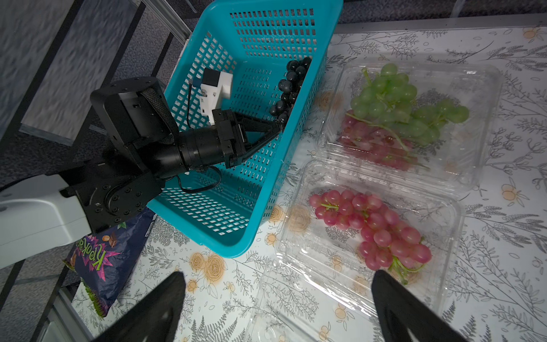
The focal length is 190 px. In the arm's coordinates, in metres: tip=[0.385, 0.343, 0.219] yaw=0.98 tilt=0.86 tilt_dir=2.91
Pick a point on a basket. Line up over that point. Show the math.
Basket: pixel (237, 183)
Spot straight below the gripper: (331, 255)
Error right in the picture: about -0.164 m
Error up in the picture: about 0.113 m
Picture right, in the arm's axes = (cos(yaw), sin(yaw)) = (cos(0.98), sin(0.98)) = (0.557, 0.830)
Picture up, in the arm's axes = (-sin(yaw), cos(yaw)) = (-0.830, 0.557)
Move = error right * picture right + error up * picture up = -0.164 * (0.557, 0.830) + 0.113 * (-0.830, 0.557) = (-0.185, -0.073) m
New position = tip + move = (0.385, 0.343) + (-0.185, -0.073) = (0.200, 0.270) m
Length of the move = sqrt((-0.185)^2 + (-0.073)^2) = 0.199 m
Lined up before moving (within 0.02 m)? 0.199 >= 0.02, so no
